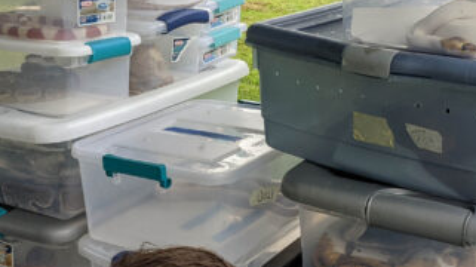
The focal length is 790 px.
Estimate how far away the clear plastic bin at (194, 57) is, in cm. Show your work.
Endpoints: (130, 67), (243, 36)
Physical size ≈ 32.4 cm
Apparent size = √((243 - 130)² + (67 - 36)²) = 117 px
Depth = focal length × physical size / apparent size = 790 × 32.4 / 117 = 218.8 cm
